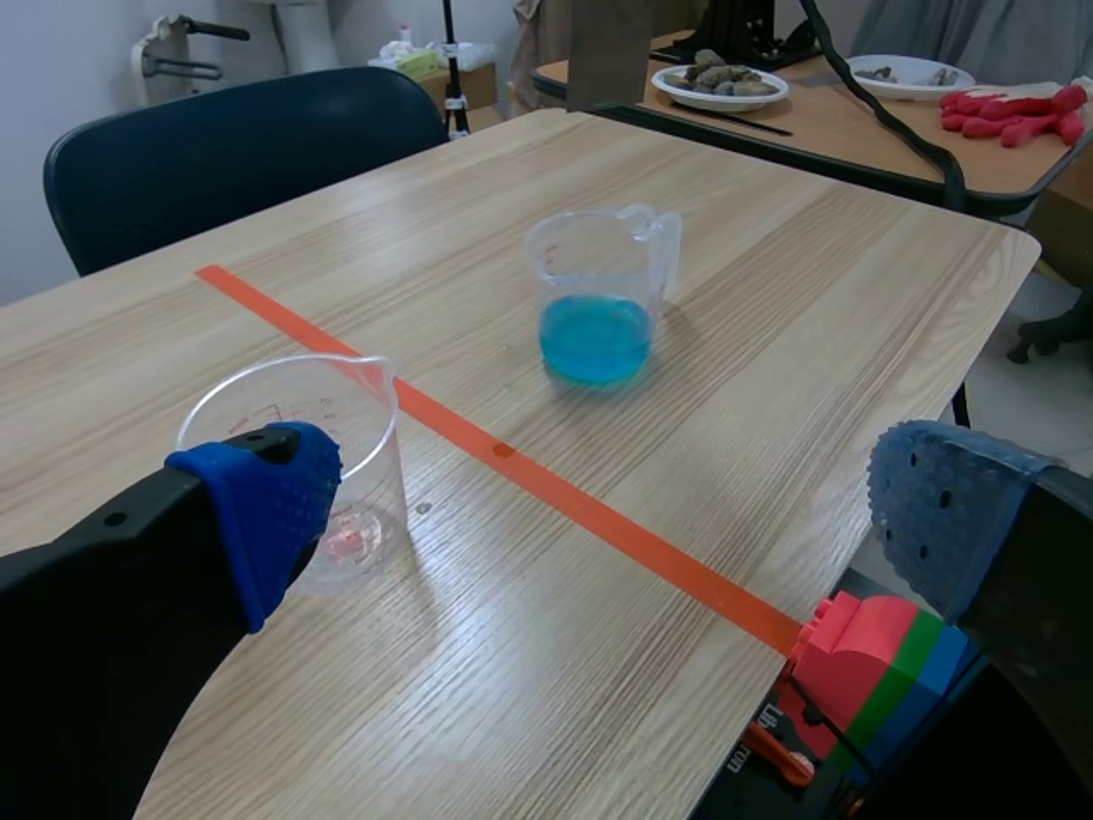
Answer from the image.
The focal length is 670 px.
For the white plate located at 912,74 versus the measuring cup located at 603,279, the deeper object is the white plate.
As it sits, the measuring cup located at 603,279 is 8.1 centimetres tall.
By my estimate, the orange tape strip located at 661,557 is 33.9 centimetres from the camera.
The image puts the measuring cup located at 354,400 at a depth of 32.8 centimetres.
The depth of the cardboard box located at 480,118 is 231.3 centimetres.
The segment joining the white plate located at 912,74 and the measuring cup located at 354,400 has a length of 100.6 centimetres.
